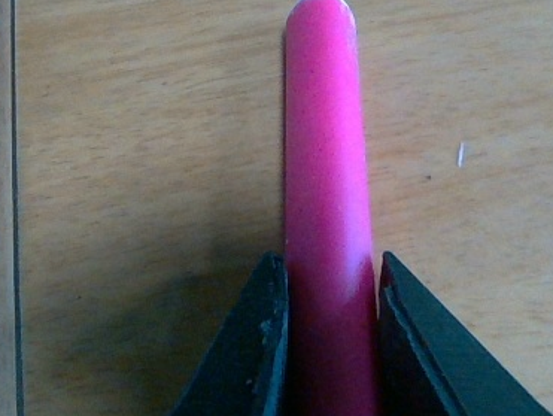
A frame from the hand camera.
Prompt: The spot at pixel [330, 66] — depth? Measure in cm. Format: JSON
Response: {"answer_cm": 12.4}

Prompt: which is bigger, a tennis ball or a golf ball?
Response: a tennis ball

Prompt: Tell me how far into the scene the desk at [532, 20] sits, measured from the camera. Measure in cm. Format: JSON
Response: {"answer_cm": 15.0}

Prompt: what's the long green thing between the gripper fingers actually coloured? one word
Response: pink

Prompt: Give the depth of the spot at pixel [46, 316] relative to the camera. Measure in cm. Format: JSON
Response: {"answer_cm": 11.0}

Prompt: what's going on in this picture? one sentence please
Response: two dark gripper fingers are on either side of a long, smooth pink object with a rounded end, over a light wood-grain surface.

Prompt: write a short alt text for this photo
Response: a bright pink rod-shaped object between two dark gripper fingers above a wooden surface.

